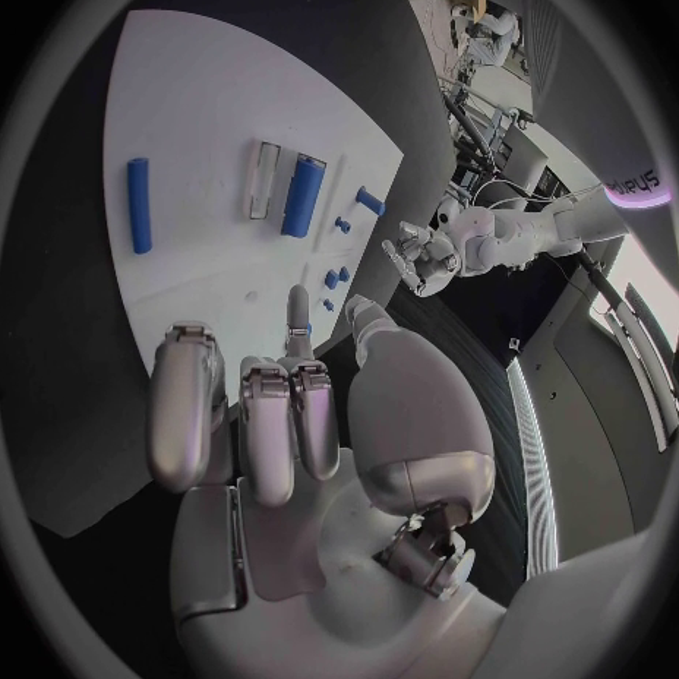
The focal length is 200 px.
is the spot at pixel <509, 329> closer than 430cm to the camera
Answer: Yes
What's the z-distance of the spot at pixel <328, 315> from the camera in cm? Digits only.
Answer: 41.7
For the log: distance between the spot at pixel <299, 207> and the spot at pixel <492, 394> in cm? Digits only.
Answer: 212.6
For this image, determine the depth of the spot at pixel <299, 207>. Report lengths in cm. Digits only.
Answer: 16.5
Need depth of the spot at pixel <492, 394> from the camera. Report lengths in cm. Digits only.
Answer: 154.6
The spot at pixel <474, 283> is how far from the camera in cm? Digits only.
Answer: 185.6
